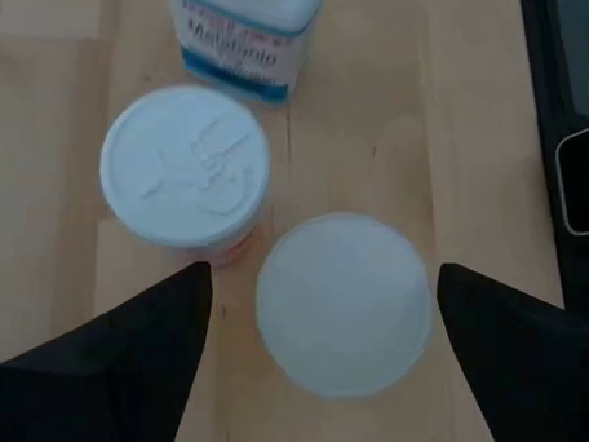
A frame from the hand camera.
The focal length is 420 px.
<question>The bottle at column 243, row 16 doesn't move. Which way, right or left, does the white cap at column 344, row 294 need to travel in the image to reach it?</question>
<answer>left</answer>
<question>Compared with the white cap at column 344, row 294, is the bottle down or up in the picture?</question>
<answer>up</answer>
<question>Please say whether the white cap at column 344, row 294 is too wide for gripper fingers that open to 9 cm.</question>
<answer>no</answer>
